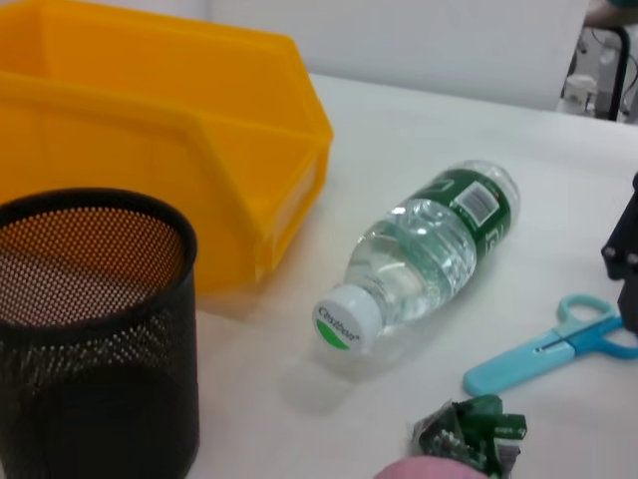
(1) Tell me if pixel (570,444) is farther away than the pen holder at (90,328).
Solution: yes
